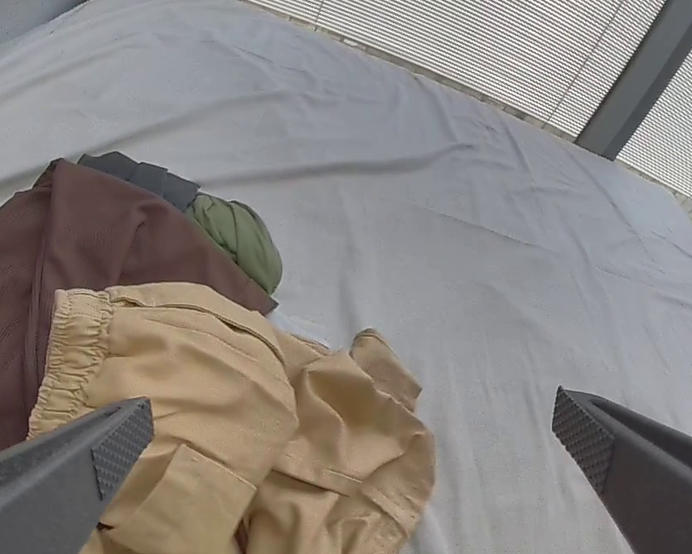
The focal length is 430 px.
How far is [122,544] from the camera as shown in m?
0.182

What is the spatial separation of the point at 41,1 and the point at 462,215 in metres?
0.892

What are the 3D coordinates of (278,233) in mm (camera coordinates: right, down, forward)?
(-80, -51, 510)

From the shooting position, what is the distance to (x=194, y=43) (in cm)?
73.3

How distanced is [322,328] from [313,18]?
1.072m

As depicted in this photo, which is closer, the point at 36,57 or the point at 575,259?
the point at 36,57

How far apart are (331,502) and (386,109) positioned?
2.557 ft

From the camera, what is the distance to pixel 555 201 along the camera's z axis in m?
0.880

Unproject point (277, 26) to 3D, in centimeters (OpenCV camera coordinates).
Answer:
(-17.9, -62.8, 96.1)

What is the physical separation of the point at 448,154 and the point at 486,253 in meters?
0.275

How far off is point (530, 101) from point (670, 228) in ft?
2.043

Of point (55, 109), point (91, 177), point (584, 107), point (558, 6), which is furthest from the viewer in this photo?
point (584, 107)

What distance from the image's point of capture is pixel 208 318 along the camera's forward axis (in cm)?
24.0

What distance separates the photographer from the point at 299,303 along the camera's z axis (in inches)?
18.14

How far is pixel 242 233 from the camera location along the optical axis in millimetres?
426

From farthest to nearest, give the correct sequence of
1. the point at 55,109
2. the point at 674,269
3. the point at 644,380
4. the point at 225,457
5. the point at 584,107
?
the point at 584,107
the point at 674,269
the point at 644,380
the point at 55,109
the point at 225,457

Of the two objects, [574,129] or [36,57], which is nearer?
[36,57]

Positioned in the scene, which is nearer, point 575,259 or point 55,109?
point 55,109

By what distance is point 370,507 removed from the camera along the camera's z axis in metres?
0.315

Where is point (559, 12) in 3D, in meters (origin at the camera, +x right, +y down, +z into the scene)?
(0.690, -0.804, 1.098)

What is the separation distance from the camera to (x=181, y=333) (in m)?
0.212

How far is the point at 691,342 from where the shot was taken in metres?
0.715

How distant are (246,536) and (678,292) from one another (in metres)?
0.995
